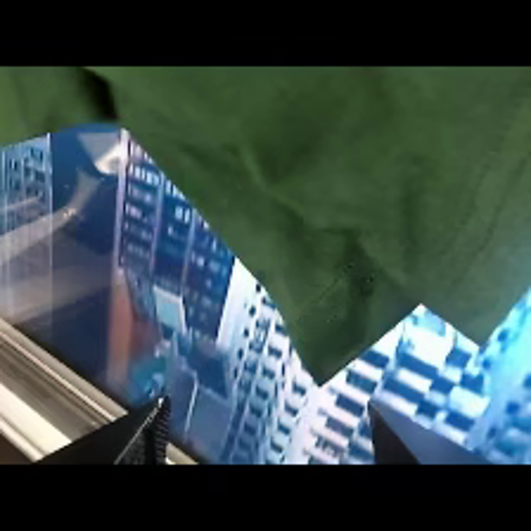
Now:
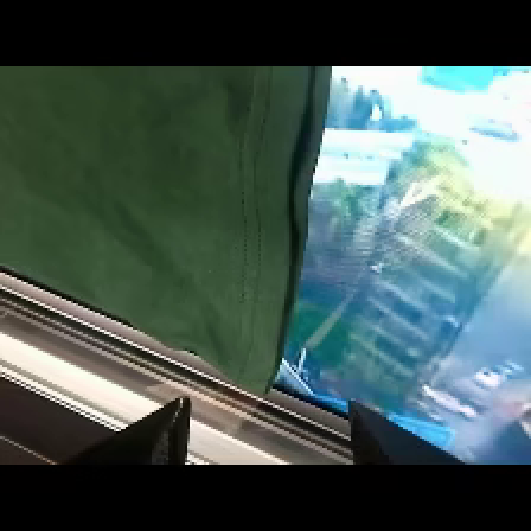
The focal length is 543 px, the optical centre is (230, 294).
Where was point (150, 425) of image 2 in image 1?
on the gripper
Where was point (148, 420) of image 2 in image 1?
on the gripper
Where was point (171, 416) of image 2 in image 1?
on the gripper
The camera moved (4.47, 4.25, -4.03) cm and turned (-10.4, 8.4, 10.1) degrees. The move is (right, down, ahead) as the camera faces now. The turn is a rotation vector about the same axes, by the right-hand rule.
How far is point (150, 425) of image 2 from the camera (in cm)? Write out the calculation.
In image 1: it moves with the camera, so can't triangulate
Depth ~ 16.3 cm
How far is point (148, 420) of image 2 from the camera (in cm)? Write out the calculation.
In image 1: it moves with the camera, so can't triangulate
Depth ~ 16.7 cm
